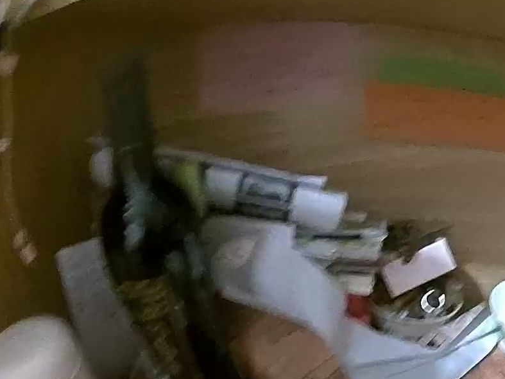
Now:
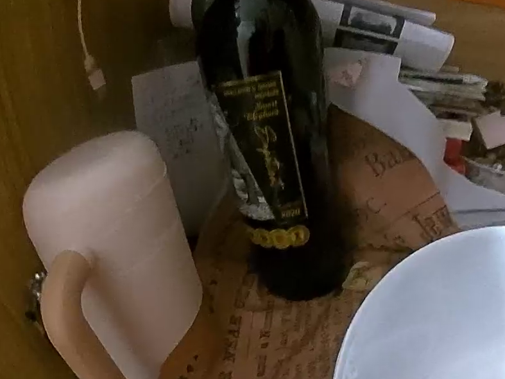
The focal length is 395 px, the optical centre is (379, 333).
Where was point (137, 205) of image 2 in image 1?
out of view
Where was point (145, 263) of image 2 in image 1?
out of view
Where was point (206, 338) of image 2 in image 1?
out of view
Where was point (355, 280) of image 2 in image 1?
out of view
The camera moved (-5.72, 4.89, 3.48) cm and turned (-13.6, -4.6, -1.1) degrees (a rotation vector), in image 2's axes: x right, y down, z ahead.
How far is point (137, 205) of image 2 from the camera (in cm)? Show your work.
In image 1: out of view, so can't triangulate
Depth ≈ 14.9 cm
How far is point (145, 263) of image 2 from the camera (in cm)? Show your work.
In image 1: out of view, so can't triangulate
Depth ≈ 16.6 cm
